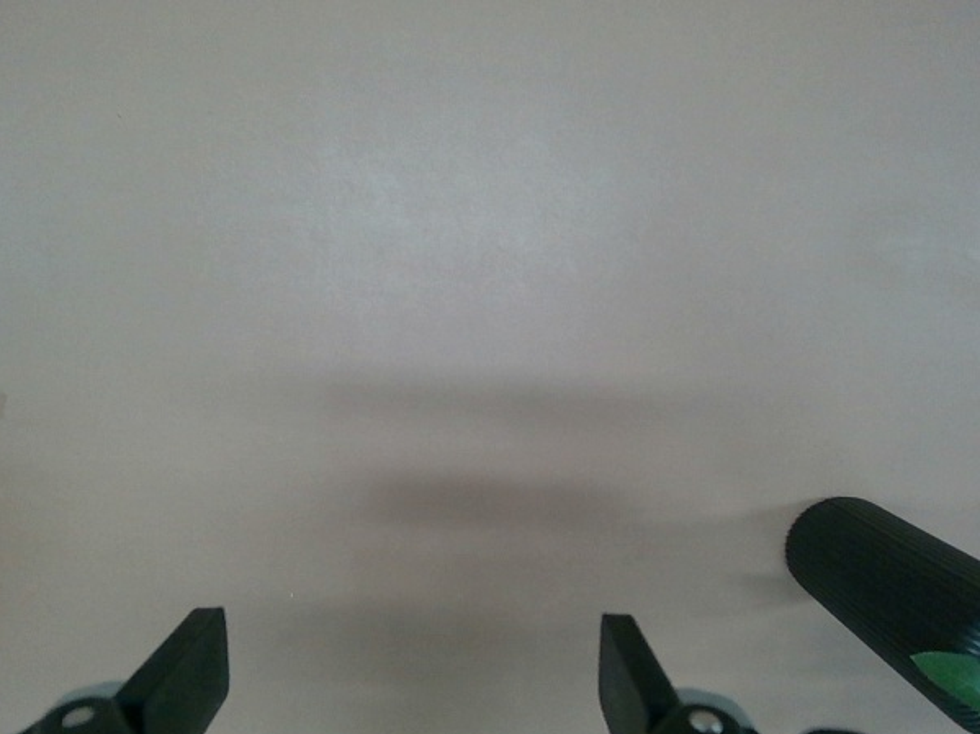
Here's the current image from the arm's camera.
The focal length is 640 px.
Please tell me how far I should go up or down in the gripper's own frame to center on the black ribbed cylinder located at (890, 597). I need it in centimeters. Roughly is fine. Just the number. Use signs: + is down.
11

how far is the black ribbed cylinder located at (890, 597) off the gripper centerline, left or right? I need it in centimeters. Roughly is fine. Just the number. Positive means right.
31

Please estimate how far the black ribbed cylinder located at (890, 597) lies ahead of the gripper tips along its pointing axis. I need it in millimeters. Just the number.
251

